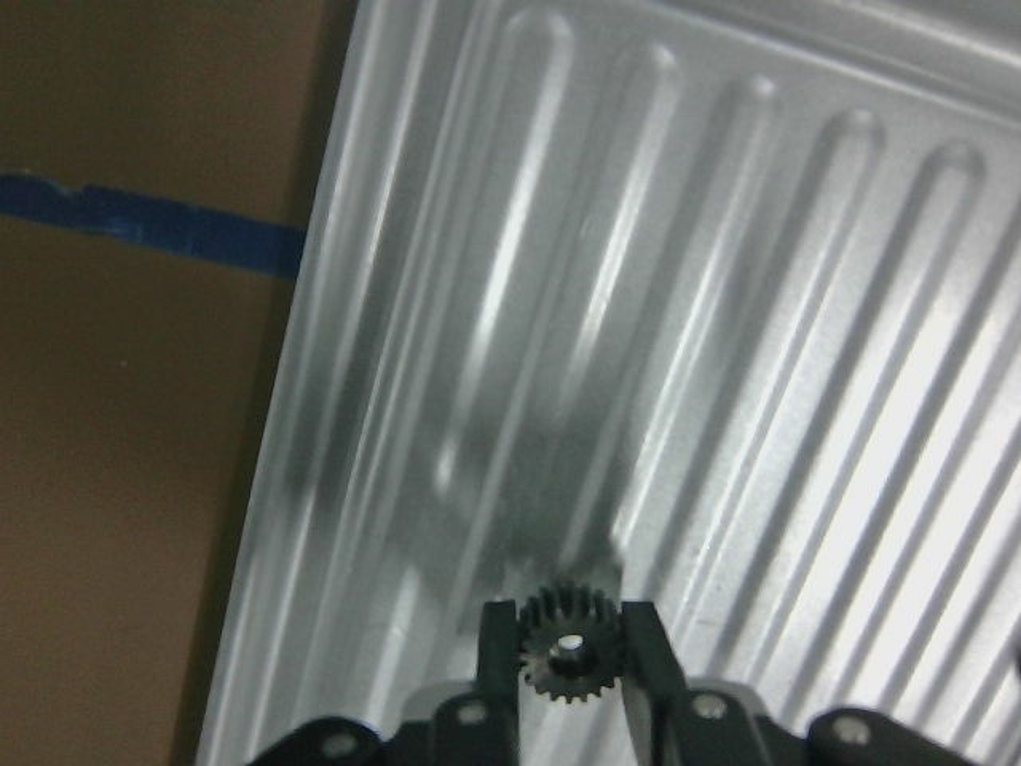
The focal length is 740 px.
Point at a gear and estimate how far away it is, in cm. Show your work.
Location: (571, 647)
Edges: (561, 586), (579, 698)
Size in pixels = √((579 − 561)² + (698 − 586)²) = 113 px
True size ≈ 2.1 cm
Distance = focal length × true size ÷ size in pixels = 740 × 2.1 ÷ 113 = 13.8 cm
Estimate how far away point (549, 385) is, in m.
0.15
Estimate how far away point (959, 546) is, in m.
0.16
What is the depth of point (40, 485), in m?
0.16
